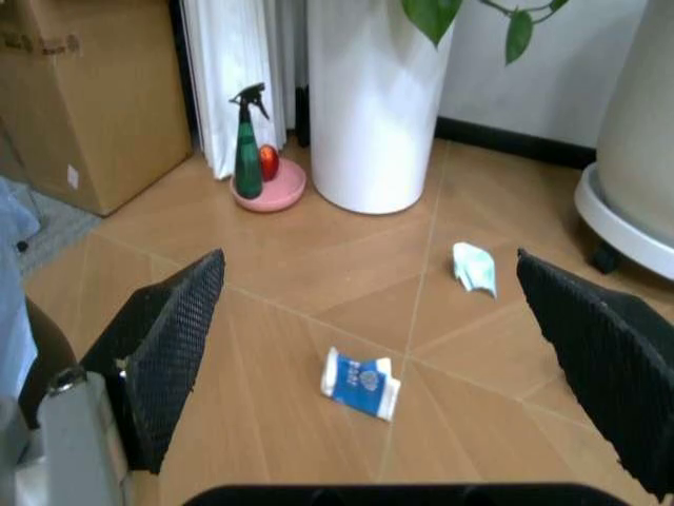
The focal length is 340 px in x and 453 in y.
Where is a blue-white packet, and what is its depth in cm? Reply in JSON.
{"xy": [363, 385], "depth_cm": 54.0}
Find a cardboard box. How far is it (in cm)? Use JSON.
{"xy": [92, 104], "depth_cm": 77.9}
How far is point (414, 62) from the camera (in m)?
0.74
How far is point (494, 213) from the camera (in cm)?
95.0
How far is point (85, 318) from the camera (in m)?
0.66
